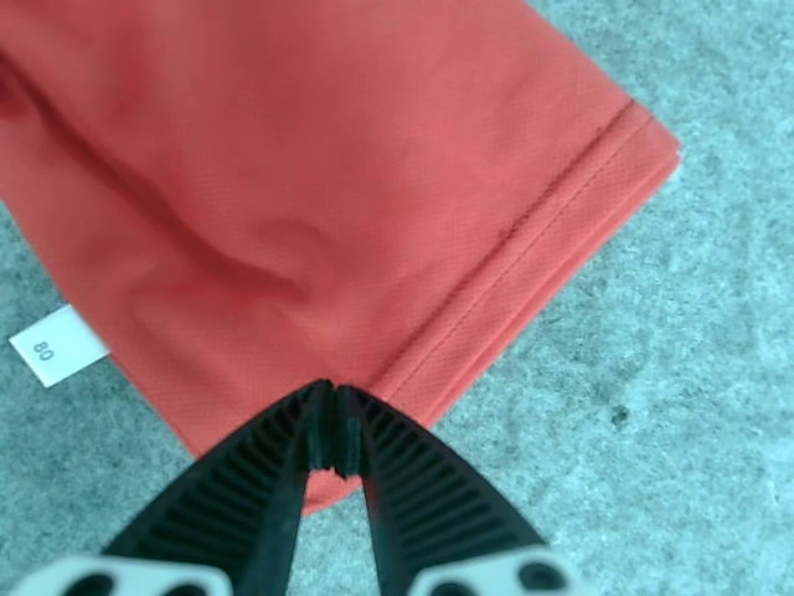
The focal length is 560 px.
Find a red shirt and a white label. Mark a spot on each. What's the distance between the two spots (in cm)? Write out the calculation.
Red shirt: pixel (310, 160), depth: about 16.0 cm
White label: pixel (57, 345), depth: about 16.3 cm
Gap in the image plane: about 9.0 cm
Depth gap = 16.3 - 16.0 = 0.3 cm
Total distance = sqrt(gap in the image plane^2 + depth gap^2) = sqrt(9.0^2 + 0.3^2) = 9.0 cm
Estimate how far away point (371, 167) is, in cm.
16.2
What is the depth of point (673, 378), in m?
0.17
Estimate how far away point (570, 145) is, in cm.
15.6
